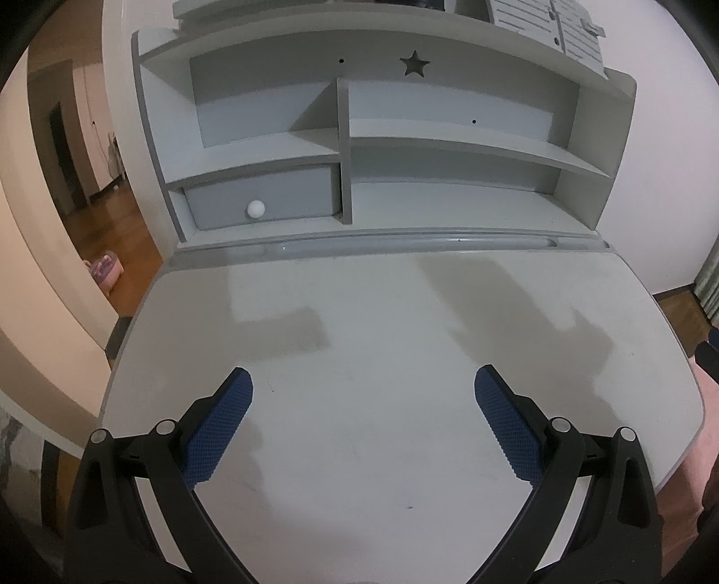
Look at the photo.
### Can you measure point (378, 500) to point (544, 152), in cm?
Approx. 50.6 centimetres

### Compared with point (378, 500), is point (316, 129) farther from the camera? (Y/N)
Y

### Please estimate how far point (424, 229) lies from point (280, 404). Report lengths in cm.
Approx. 28.4 centimetres

### I want to know how far point (424, 229) is from the camera. Report lengths in cm.
Approx. 36.8 centimetres

### quick check: point (210, 498) or point (385, 69) closer to cam?
Point (210, 498)

### Distance from camera to point (544, 152): does it exceed 20 centimetres? (Y/N)
Y

### At what distance from the camera does point (280, 404) appear, in cm?
Approx. 20.4 centimetres

### Find the real distance, not the image one, between point (210, 498) and point (316, 129). Report lengths in cm.
Approx. 48.6 centimetres

